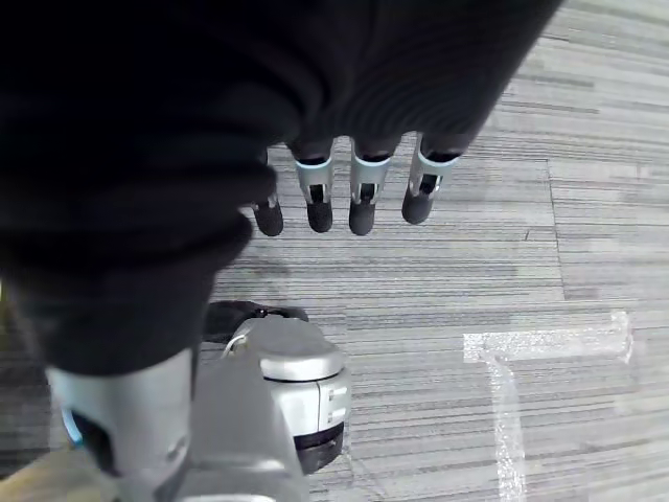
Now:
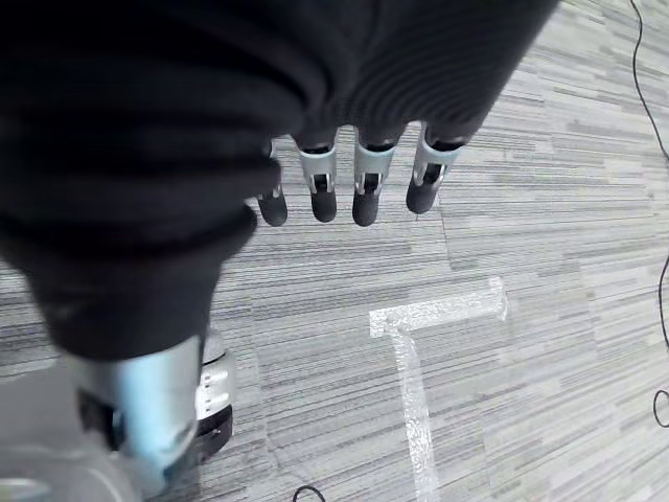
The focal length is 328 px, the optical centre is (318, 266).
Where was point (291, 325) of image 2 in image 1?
[381, 338]
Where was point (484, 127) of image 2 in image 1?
[612, 138]
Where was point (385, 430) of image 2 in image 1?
[472, 464]
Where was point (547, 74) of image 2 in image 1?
out of view
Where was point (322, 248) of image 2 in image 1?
[418, 264]
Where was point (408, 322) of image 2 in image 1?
[507, 351]
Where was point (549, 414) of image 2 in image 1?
out of view
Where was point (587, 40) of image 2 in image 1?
out of view
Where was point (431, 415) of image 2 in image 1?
[527, 458]
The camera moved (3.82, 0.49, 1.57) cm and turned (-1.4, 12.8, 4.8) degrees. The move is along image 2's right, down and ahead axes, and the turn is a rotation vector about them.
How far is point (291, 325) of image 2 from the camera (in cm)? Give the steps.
Same point in image 1: (381, 338)
Lens distortion: small
Corrected for the turn = (381, 338) rotated by (1.4, -12.8, -4.8) degrees = (312, 326)
Parallax in x = 312 - 291 = 21 px
Pixels from centre = 312 - 318 = -6 px
Depth = (focal length × move right - pixels from centre × move ahead) / parallax = (328 × 3.82 - (-6) × 1.57) / 21 = (1252.96 - (-9.42)) / 21 = 1262.38 / 21 = 60.1 cm
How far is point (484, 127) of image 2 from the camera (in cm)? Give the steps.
Same point in image 1: (612, 138)
Lens distortion: small
Corrected for the turn = (612, 138) rotated by (1.4, -12.8, -4.8) degrees = (493, 130)
Parallax in x = 493 - 484 = 9 px, too small to triangulate
Depth ≈ 81.6 cm
